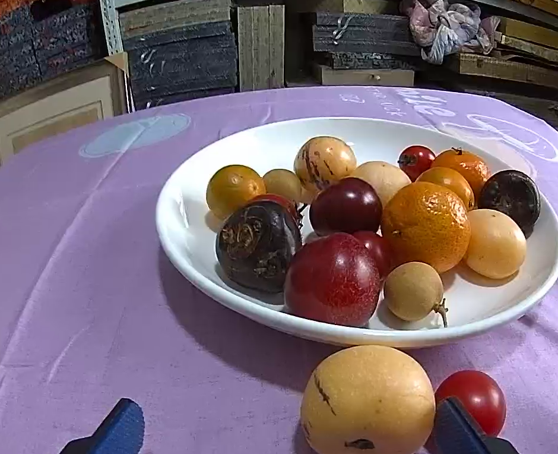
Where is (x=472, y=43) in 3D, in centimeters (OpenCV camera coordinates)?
(68.3, -71.1, 108.3)

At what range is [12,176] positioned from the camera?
0.440 metres

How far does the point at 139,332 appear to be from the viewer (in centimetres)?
17.9

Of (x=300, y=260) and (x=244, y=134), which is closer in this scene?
(x=300, y=260)

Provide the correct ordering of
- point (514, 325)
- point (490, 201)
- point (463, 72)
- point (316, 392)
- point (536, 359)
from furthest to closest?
point (463, 72)
point (490, 201)
point (514, 325)
point (536, 359)
point (316, 392)

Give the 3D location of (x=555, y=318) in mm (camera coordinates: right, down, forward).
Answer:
(161, 45, 162)

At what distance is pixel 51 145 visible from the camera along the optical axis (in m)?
0.530

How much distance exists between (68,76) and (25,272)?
120.5 centimetres

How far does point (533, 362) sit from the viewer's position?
14.3 centimetres

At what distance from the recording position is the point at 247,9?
1126 millimetres

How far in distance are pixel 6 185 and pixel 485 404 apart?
22.50 inches

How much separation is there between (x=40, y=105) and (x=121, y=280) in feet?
4.164

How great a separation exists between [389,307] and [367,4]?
1366 millimetres

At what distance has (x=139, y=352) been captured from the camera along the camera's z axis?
0.553ft

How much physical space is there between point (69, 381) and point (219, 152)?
0.199m

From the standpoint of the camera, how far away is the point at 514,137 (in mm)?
430

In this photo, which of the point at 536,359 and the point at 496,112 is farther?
the point at 496,112

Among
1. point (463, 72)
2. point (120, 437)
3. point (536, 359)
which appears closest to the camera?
point (120, 437)

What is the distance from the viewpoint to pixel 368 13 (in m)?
1.185

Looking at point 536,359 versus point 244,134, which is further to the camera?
point 244,134

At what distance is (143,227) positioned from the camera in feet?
0.872

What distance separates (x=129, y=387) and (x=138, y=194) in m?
0.204

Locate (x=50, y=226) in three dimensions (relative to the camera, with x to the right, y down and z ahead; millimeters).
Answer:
(-209, -10, 290)
